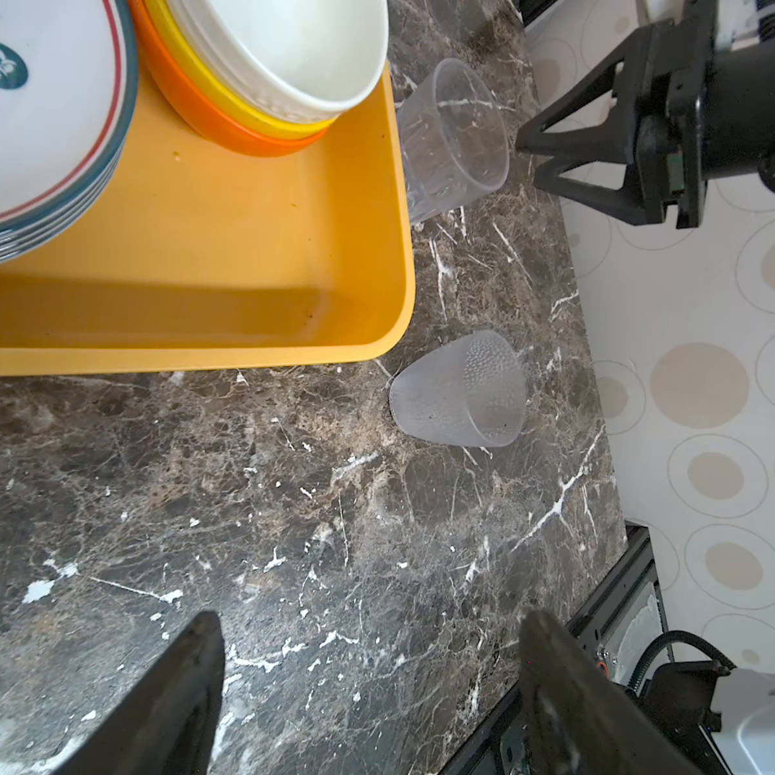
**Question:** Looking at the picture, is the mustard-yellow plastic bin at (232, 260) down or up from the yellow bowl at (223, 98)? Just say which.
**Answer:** Down

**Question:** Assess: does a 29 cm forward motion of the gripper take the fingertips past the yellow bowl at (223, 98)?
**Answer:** Yes

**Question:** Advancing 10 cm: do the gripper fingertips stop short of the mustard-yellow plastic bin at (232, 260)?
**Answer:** Yes

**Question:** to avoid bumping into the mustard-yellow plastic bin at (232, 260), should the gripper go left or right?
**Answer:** Right

